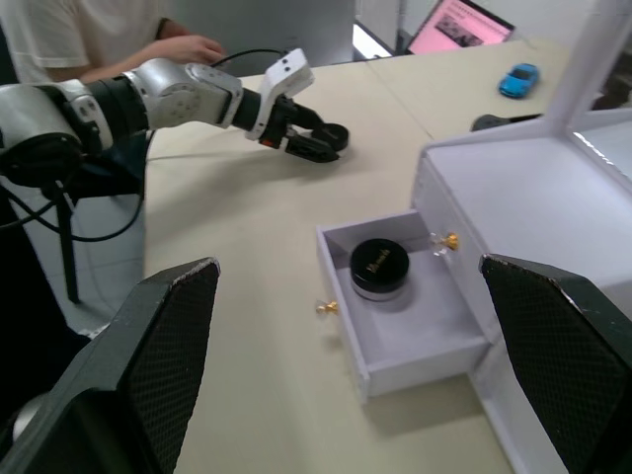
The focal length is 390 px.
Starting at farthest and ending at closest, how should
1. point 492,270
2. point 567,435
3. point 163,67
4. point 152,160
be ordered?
point 152,160
point 163,67
point 492,270
point 567,435

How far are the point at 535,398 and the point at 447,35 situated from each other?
1.312 m

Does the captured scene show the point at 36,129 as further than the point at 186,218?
No

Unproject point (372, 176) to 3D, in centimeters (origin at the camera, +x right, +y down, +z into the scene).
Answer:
(7.1, -7.0, 49.0)

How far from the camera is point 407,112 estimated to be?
59.8 centimetres

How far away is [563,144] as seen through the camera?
12.68 inches

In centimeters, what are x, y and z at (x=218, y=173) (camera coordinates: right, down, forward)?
(-12.5, -7.5, 49.5)

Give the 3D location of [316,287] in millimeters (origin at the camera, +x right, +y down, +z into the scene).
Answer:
(0, 53, 373)

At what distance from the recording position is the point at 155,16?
88.6 centimetres

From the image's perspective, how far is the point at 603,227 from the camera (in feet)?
0.836

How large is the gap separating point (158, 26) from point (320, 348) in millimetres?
895

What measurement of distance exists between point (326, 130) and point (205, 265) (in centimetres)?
43.1

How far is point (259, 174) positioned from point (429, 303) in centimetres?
26.4

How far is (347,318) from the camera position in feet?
0.968

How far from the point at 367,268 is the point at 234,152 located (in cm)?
28.2

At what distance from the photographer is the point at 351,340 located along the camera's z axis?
0.939 feet

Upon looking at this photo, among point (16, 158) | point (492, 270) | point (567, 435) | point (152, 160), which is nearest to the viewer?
point (567, 435)

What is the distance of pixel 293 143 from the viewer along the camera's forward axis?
47.6 centimetres

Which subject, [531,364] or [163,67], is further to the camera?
[163,67]

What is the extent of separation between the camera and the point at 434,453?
275 mm

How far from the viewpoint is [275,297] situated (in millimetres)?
366

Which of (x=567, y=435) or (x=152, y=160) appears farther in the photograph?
(x=152, y=160)

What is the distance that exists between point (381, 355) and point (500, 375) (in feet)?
0.298
